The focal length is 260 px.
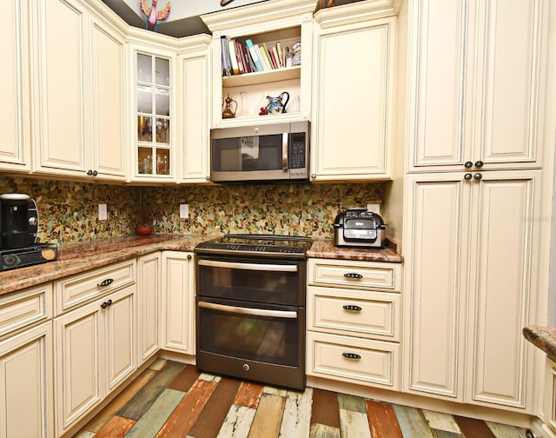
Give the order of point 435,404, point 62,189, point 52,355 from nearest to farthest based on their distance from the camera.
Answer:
point 52,355 → point 435,404 → point 62,189

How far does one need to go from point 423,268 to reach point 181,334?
1.65 m

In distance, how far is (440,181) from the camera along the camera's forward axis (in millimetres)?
1419

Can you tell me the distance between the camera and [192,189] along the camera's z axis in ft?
8.12

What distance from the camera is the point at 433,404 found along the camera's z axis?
1.53 meters

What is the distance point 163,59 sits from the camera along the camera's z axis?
204 cm

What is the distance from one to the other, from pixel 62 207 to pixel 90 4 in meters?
1.32

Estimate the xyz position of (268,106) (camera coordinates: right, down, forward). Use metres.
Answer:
(-0.08, -0.86, 2.02)

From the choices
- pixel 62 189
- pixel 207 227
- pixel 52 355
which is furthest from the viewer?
pixel 207 227

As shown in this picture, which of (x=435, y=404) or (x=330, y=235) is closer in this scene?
(x=435, y=404)

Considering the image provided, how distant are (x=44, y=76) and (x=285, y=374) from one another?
2.18 meters

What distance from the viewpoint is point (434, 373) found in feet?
4.80

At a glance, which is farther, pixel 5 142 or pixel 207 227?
pixel 207 227

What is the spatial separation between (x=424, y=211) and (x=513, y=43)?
35.5 inches

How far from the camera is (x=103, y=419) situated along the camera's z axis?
4.69 feet

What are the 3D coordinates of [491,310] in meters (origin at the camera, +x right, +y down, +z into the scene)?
(1.12, 0.48, 1.38)

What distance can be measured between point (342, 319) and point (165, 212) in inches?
74.2

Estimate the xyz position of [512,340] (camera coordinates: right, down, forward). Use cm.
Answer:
(121, 63, 136)

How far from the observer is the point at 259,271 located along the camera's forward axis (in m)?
1.70

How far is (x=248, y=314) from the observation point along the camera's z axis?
5.56 ft

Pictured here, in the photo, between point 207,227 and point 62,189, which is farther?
point 207,227

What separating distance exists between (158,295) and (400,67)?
2.21 meters

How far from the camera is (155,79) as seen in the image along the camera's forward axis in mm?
2020
